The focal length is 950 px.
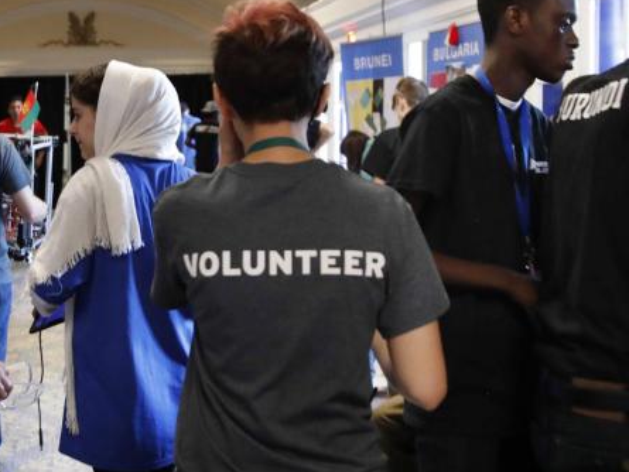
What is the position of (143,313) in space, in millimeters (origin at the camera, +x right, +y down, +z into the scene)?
(-388, 174, 2122)

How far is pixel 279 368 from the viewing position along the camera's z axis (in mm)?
1287

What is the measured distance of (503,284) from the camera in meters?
1.82

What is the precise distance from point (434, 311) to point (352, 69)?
6386 millimetres

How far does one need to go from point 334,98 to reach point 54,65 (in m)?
9.79

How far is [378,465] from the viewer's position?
1.37 meters

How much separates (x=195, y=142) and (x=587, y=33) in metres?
7.48

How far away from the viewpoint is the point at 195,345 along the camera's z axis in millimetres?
1412

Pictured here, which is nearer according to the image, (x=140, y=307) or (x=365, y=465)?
(x=365, y=465)

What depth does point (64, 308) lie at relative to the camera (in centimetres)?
224

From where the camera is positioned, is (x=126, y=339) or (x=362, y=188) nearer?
(x=362, y=188)

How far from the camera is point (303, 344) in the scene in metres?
1.29

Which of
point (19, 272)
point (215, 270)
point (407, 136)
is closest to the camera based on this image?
point (215, 270)

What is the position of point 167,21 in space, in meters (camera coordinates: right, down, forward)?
(-2.86, -4.16, 18.45)

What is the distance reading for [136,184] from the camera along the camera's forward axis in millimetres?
2177

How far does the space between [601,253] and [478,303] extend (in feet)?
1.07

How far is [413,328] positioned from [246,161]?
34 cm

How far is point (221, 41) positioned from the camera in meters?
1.35

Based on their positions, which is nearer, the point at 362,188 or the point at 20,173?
the point at 362,188

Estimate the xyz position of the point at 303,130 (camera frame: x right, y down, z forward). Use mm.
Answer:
(-17, -153, 1389)

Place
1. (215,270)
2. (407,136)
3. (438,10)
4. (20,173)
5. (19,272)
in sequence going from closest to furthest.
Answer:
1. (215,270)
2. (407,136)
3. (20,173)
4. (438,10)
5. (19,272)

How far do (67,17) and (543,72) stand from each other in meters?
17.8

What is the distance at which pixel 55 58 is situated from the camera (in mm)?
18681
